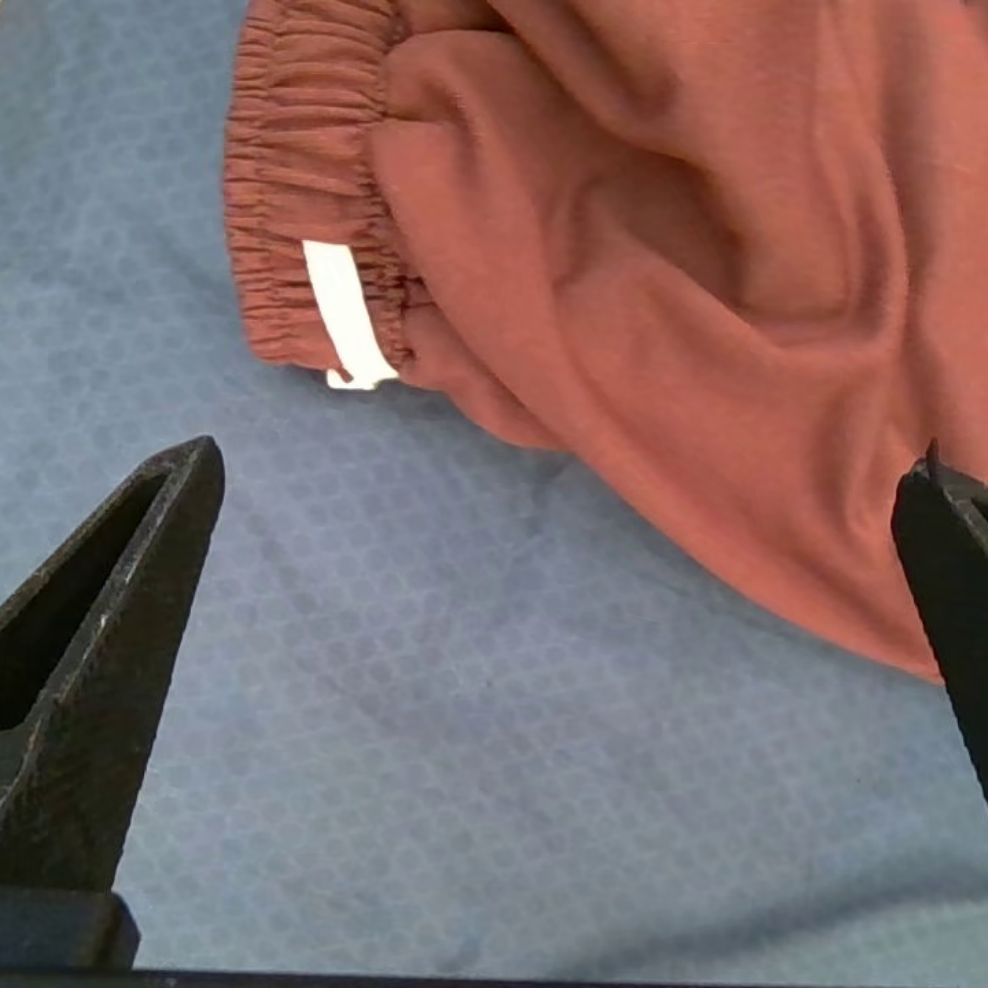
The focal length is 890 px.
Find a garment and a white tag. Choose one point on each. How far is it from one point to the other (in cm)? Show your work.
Garment: at (765, 238), depth ≈ 20.5 cm
White tag: at (331, 265), depth ≈ 20.1 cm
Difference in the image plane ≈ 10.0 cm
Depth difference = 20.5 − 20.1 = 0.4 cm
Distance = √(difference in the image plane² + depth difference²) = √(10.0² + 0.4²) = 10.0 cm
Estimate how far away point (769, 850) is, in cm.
26.0
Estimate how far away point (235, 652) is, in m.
0.233
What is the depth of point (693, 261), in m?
0.214
